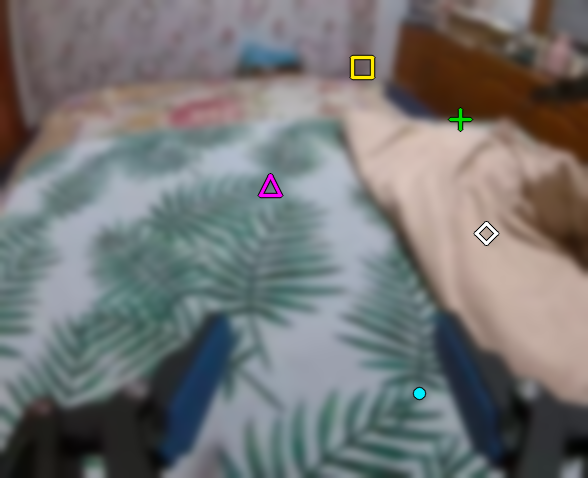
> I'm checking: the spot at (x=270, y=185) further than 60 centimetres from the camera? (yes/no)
no
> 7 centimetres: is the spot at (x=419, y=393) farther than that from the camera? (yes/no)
yes
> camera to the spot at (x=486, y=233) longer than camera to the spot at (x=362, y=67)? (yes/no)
no
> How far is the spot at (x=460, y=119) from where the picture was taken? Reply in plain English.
The spot at (x=460, y=119) is at a depth of 165.0 centimetres.
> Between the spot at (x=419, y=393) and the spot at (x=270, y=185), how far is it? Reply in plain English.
Measured in 3D, the distance from the spot at (x=270, y=185) to the spot at (x=419, y=393) is 19.4 centimetres.
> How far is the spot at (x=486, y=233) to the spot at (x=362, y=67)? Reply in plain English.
The vector from the spot at (x=486, y=233) to the spot at (x=362, y=67) has a length of 208.3 centimetres.
